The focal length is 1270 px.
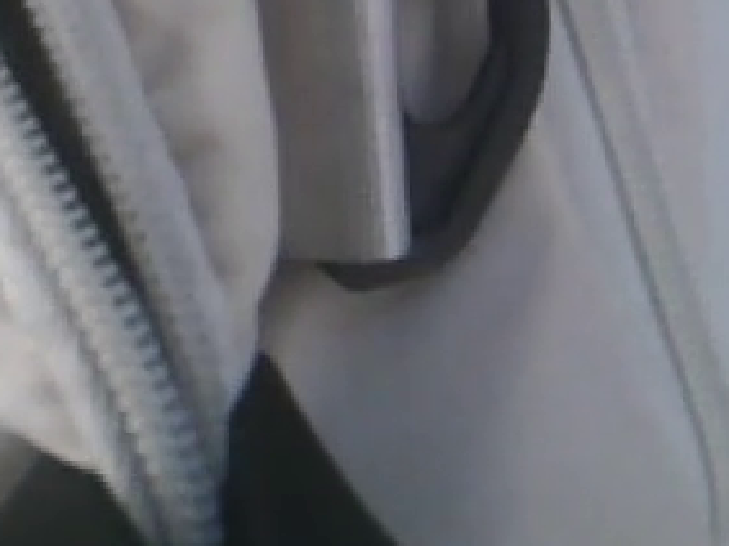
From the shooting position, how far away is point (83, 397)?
9.7cm

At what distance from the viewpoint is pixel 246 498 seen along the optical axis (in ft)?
0.301

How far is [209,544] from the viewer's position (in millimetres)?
96

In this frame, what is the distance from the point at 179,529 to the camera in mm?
94
